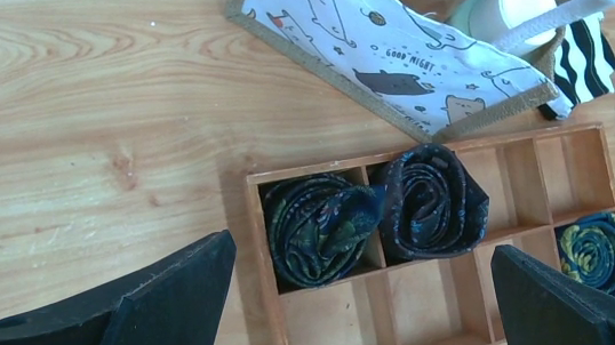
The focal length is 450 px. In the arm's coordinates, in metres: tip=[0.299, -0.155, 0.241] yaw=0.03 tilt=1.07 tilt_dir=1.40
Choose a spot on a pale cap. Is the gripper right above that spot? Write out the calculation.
Pale cap: pixel (519, 6)
Spot straight below the gripper: (283, 254)
Offset right in the image ~ 0.122 m
Offset up in the image ~ 0.152 m
Image right, in the arm's axes = (cos(yaw), sin(yaw)) = (cos(0.03), sin(0.03)) = (1.000, 0.030)
Image up, in the arm's axes = (-sin(yaw), cos(yaw)) = (-0.030, 1.000)
Move = offset right * image right + offset up * image up = 0.122 * (1.000, 0.030) + 0.152 * (-0.030, 1.000) = (0.117, 0.156) m
Goal = tip + move = (0.299, -0.155) + (0.117, 0.156) = (0.416, 0.001) m
Length of the move = sqrt(0.117**2 + 0.156**2) = 0.195 m
Lined up (within 0.02 m)? 0.195 >= 0.02, so no
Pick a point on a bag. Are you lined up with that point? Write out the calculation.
Bag: pixel (368, 29)
Spot straight below the gripper: (283, 254)
Offset right in the image ~ 0.038 m
Offset up in the image ~ 0.141 m
Image right, in the arm's axes = (cos(yaw), sin(yaw)) = (cos(0.03), sin(0.03)) = (1.000, 0.030)
Image up, in the arm's axes = (-sin(yaw), cos(yaw)) = (-0.030, 1.000)
Move = offset right * image right + offset up * image up = 0.038 * (1.000, 0.030) + 0.141 * (-0.030, 1.000) = (0.034, 0.142) m
Goal = tip + move = (0.299, -0.155) + (0.034, 0.142) = (0.333, -0.013) m
Length of the move = sqrt(0.034**2 + 0.142**2) = 0.146 m
Lined up (within 0.02 m)? 0.146 >= 0.02, so no
